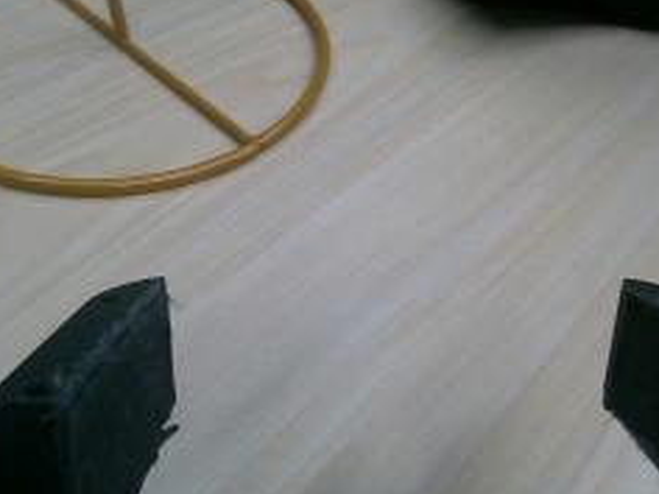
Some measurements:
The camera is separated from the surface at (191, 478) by 14.1 cm.
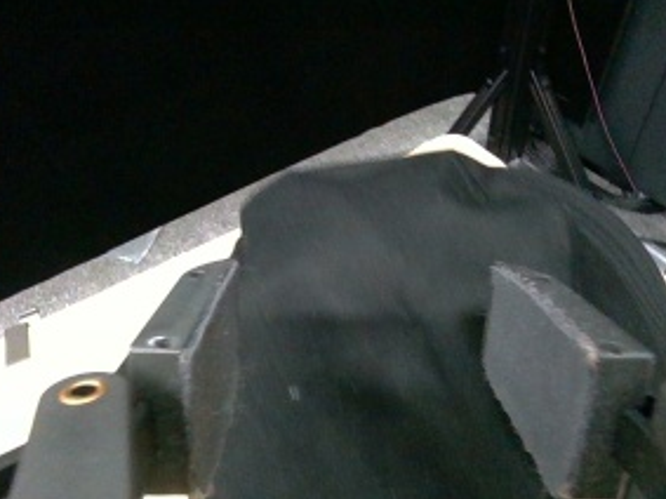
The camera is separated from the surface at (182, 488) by 7.4 cm.
